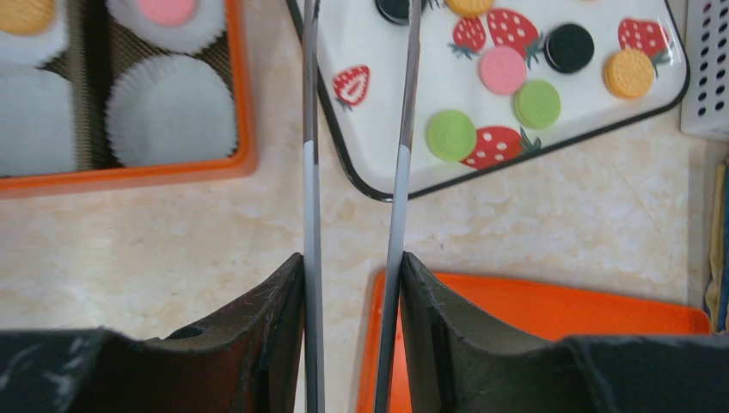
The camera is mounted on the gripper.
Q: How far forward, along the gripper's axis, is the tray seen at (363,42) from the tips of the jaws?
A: approx. 9.3 inches
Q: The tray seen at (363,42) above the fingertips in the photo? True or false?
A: true
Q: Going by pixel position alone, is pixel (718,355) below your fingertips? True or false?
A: true
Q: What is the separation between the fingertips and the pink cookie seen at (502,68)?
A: approx. 10.7 inches
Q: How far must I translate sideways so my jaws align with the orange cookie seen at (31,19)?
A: left: 9.5 inches
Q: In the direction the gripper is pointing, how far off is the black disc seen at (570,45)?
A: approx. 10.1 inches
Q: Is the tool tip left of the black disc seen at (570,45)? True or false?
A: true
